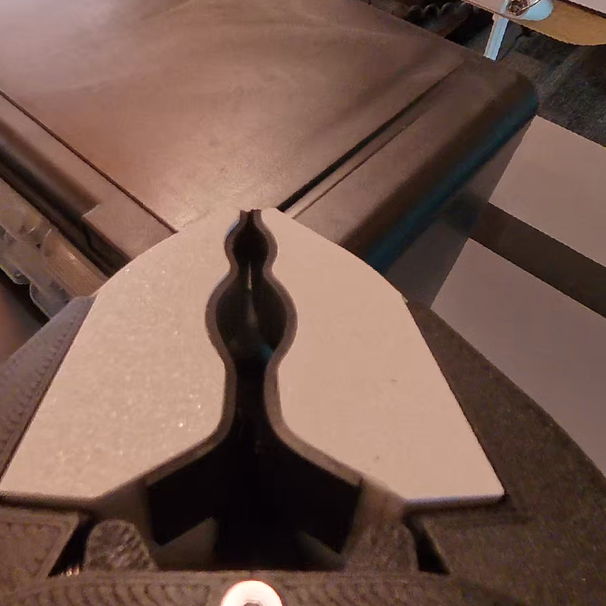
Prompt: What depth would a depth sensor at the camera report for the black cabinet at x=167, y=65?
(A) 18.0 cm (B) 10.1 cm
Response: A

Prompt: Which is closer to the camera if you compare the spot at pixel x=490, y=173 and the spot at pixel x=44, y=134?
(A) the spot at pixel x=490, y=173 (B) the spot at pixel x=44, y=134
Response: B

Prompt: I want to know how far the spot at pixel x=241, y=87 is from the camera.
(A) 7.9 cm (B) 17.8 cm (C) 11.8 cm
Response: B

Prompt: Using depth, how far is the spot at pixel x=44, y=134 from the spot at pixel x=484, y=98?
(A) 8.4 cm (B) 15.1 cm (C) 27.3 cm
Response: B

Prompt: Estimate depth: the spot at pixel x=369, y=275.
(A) 10.5 cm (B) 4.9 cm (C) 22.8 cm
Response: A

Prompt: What is the Euclidean distance between the black cabinet at x=167, y=65 and the spot at pixel x=385, y=185?
(A) 2.7 cm (B) 5.0 cm (C) 16.7 cm (D) 9.2 cm
Response: D

Prompt: How much is the distance from the spot at pixel x=199, y=18 to the spot at pixel x=369, y=275?
(A) 15.4 cm (B) 9.2 cm (C) 25.9 cm
Response: A

Prompt: what is distance of the spot at pixel x=385, y=185 to the camera
(A) 16.0 cm (B) 25.2 cm
Response: A

